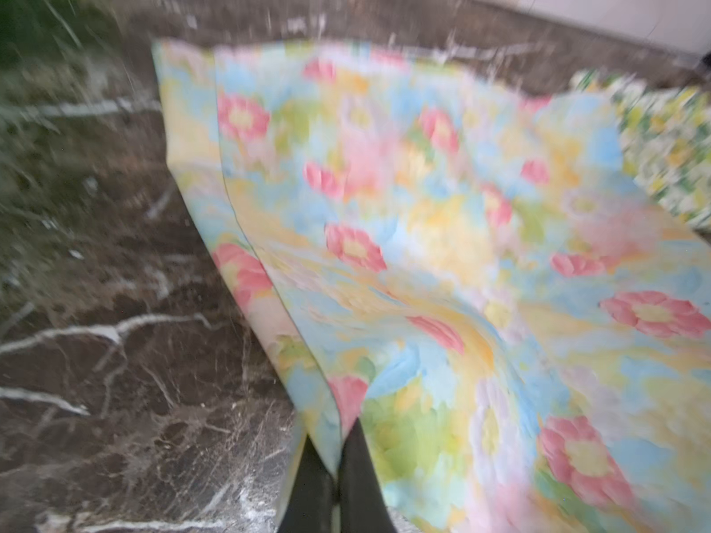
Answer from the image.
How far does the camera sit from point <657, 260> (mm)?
approximately 316 mm
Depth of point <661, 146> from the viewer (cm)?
approximately 39 cm
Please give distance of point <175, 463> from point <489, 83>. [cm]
approximately 45 cm
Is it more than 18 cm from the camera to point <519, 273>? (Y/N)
Y
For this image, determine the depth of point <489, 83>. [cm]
approximately 36 cm
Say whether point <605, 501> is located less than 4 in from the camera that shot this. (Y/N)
N
